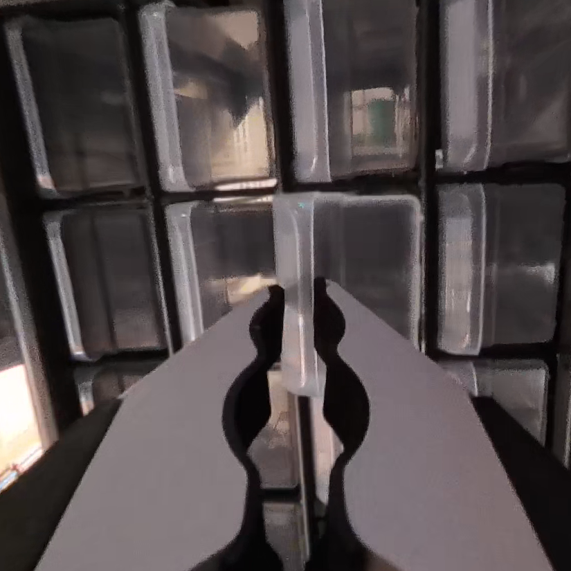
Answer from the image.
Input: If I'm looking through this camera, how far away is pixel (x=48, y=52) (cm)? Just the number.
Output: 19.2
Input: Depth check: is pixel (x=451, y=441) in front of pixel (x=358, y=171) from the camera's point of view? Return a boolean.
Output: True
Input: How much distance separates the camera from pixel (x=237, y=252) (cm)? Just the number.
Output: 19.8
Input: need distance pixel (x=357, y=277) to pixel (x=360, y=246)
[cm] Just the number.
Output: 1.0
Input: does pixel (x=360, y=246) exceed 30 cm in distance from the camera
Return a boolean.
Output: False
